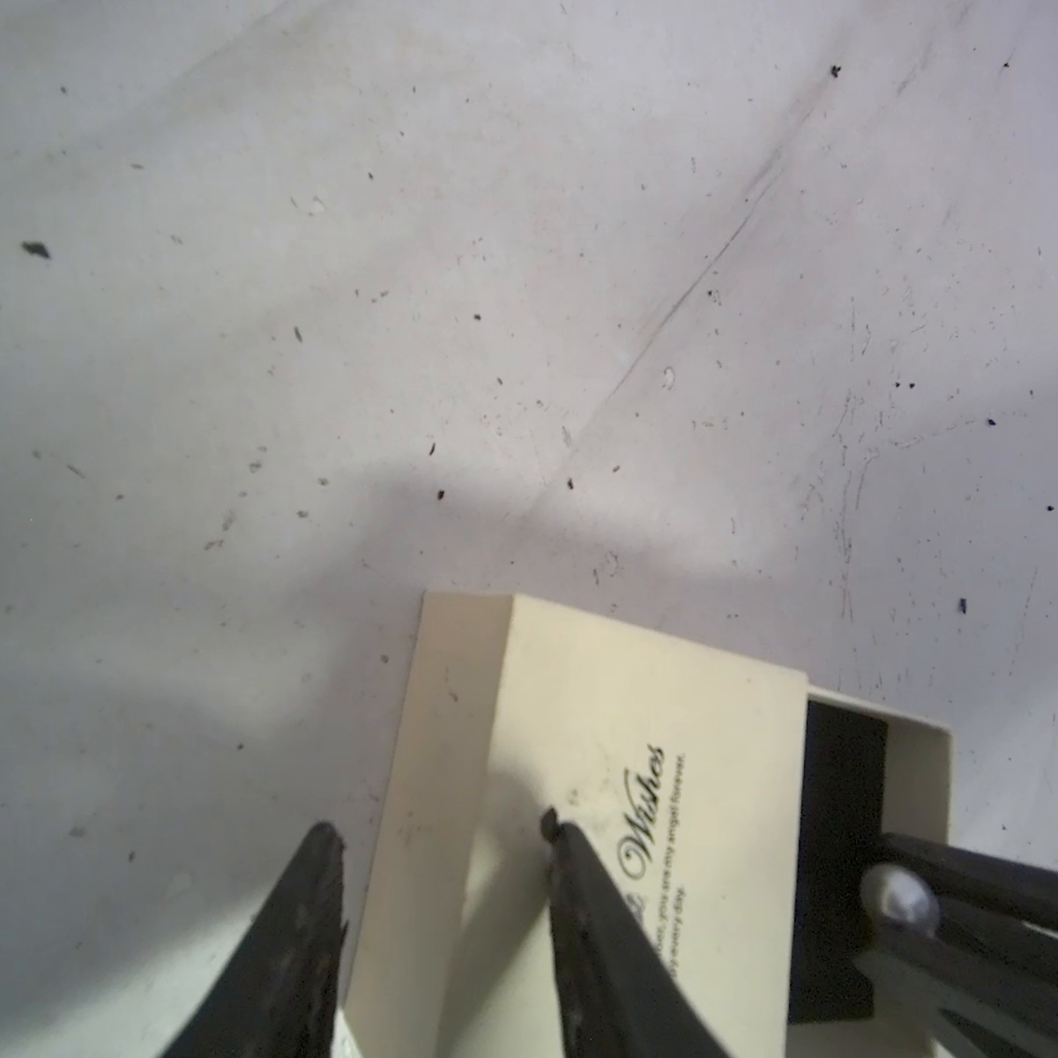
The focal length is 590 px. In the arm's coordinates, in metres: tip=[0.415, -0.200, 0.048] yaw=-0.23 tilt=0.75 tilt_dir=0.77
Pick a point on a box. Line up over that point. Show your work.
Box: pixel (597, 718)
Where the gripper would land: (452, 857)
Offset right in the image ≈ 0.024 m
Offset up in the image ≈ 0.019 m
Image right, in the arm's axes = (cos(yaw), sin(yaw)) = (cos(-0.23), sin(-0.23)) = (0.974, -0.228)
Image up, in the arm's axes = (-sin(yaw), cos(yaw)) = (0.228, 0.974)
Move = offset right × image right + offset up × image up = 0.024 × (0.974, -0.228) + 0.019 × (0.228, 0.974) = (0.028, 0.013) m
Target = tip + move = (0.415, -0.200) + (0.028, 0.013) = (0.443, -0.187) m
Length of the move = √(0.028² + 0.013²) = 0.031 m
Lined up before moving (within 0.02 m)? 0.031 ≥ 0.02, so no
